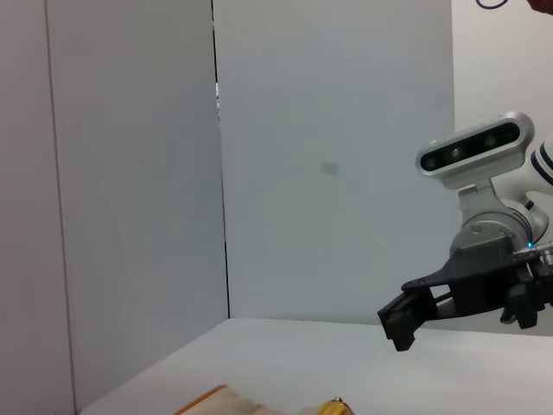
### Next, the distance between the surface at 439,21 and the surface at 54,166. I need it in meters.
About 0.647 m apart.

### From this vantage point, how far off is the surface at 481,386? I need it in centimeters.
Roughly 64.5 cm from the viewpoint.

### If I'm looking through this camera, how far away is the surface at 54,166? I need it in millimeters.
607 mm from the camera.

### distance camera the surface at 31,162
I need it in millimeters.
575 mm.

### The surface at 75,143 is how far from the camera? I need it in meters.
Looks like 0.639 m.

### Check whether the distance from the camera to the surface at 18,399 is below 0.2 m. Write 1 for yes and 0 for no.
0

